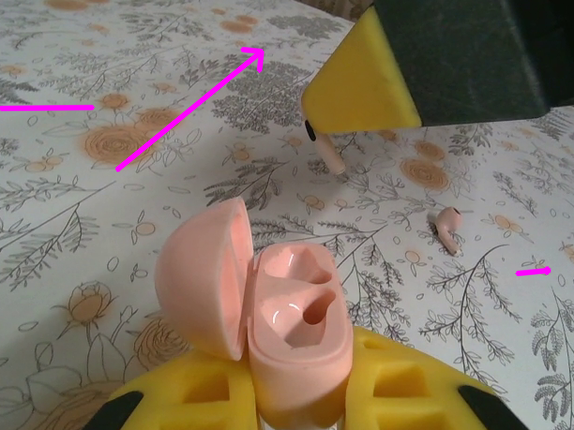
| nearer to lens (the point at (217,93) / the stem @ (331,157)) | the stem @ (331,157) |
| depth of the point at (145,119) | 26 centimetres |
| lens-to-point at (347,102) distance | 11 centimetres |
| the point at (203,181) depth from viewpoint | 22 centimetres |
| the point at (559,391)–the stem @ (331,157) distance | 15 centimetres |
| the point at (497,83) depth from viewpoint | 9 centimetres |
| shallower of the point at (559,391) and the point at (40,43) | the point at (559,391) |
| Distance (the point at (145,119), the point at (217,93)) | 7 centimetres |
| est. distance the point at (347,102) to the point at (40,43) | 32 centimetres |
